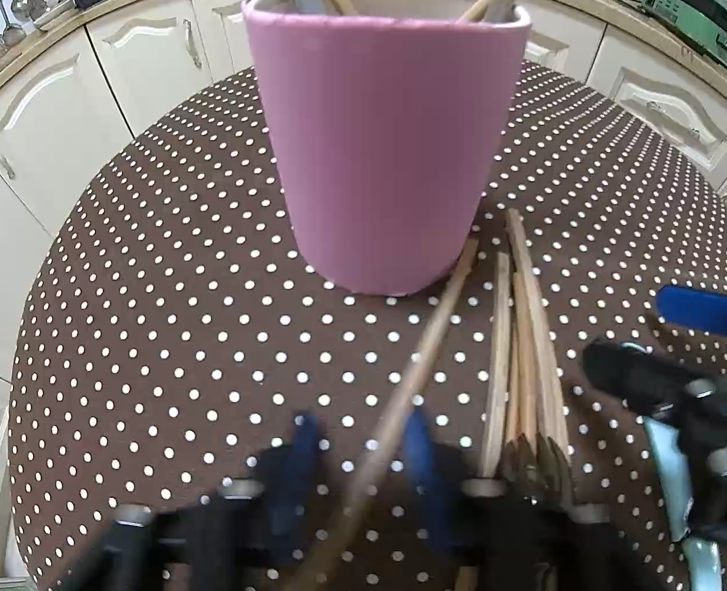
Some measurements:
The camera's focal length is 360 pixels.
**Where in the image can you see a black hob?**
no black hob in this image

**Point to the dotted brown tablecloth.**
(x=179, y=319)

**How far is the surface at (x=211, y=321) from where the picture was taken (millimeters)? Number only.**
136

